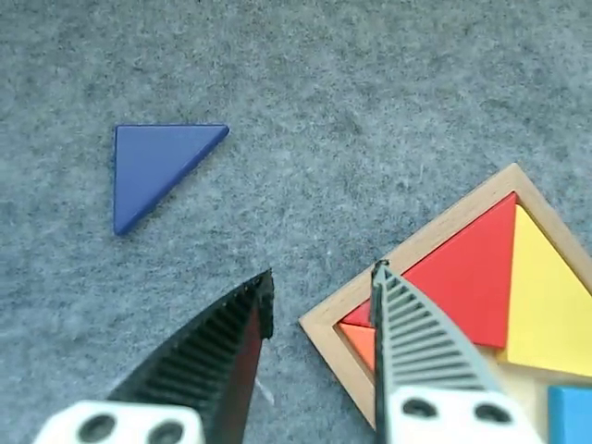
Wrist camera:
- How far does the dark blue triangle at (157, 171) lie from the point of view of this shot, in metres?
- Approximately 0.176 m.
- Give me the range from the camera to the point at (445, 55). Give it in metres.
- About 0.209 m.
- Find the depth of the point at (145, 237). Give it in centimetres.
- I'd estimate 18.1 cm.
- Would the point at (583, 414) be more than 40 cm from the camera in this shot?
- no
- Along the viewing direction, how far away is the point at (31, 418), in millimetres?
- Approximately 164 mm.
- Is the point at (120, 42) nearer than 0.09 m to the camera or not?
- no
